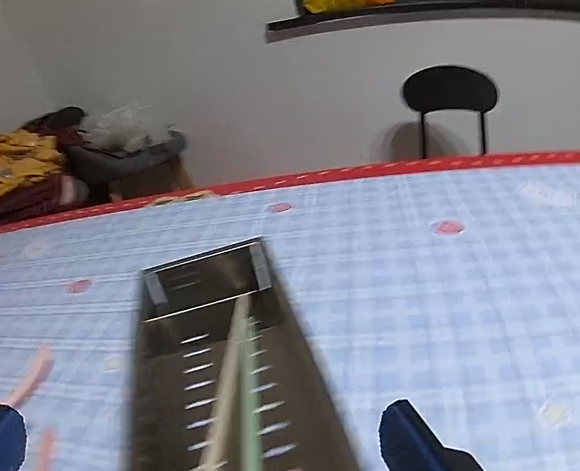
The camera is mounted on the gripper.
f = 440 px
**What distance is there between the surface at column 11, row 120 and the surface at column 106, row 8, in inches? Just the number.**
17.7

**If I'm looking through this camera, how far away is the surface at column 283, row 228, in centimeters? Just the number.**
43.4

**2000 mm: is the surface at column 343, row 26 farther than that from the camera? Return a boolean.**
False

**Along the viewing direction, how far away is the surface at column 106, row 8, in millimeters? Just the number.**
1131

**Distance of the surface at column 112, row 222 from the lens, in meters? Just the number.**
0.544

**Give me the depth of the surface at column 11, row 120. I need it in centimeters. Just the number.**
108.8

